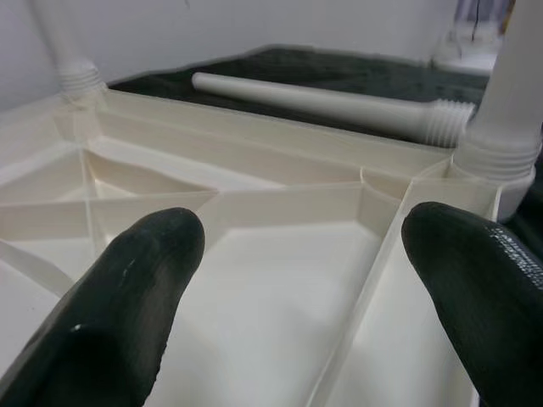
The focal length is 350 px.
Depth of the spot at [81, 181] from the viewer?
283 mm.

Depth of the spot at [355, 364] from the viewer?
148 mm.

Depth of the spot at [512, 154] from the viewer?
221 mm.

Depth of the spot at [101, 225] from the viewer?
232 mm.

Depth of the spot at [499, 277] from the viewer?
65 mm.

